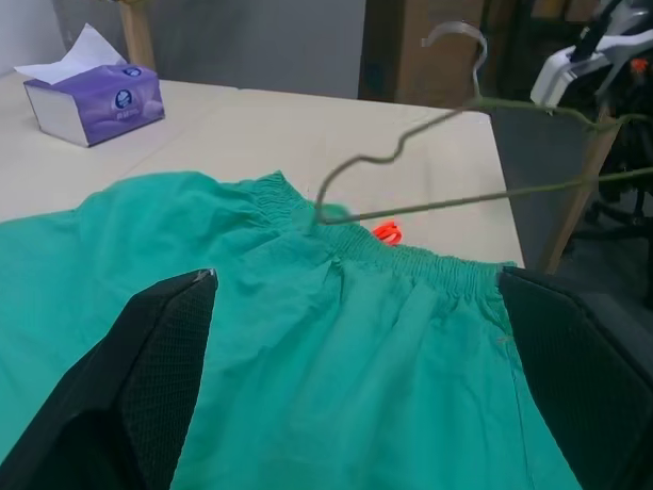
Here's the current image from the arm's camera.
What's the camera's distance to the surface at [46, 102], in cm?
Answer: roughly 48.6 cm
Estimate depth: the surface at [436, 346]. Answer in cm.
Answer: roughly 22.9 cm
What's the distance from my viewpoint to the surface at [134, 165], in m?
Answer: roughly 0.446 m
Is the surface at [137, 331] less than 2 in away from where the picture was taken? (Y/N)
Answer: N
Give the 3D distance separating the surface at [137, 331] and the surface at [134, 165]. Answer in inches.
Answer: roughly 16.8 in
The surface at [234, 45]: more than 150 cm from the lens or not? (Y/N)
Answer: N
